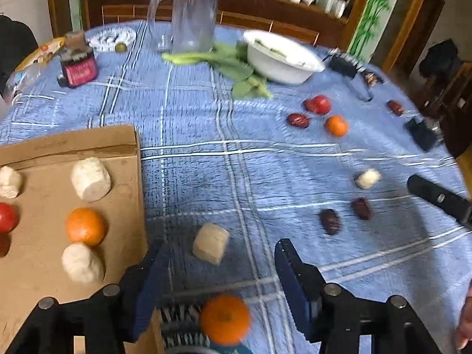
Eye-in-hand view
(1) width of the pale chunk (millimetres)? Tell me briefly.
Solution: Maybe 25 mm.
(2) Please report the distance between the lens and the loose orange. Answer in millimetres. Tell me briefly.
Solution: Somewhere near 135 mm.
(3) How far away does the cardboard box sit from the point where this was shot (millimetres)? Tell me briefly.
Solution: Somewhere near 150 mm.
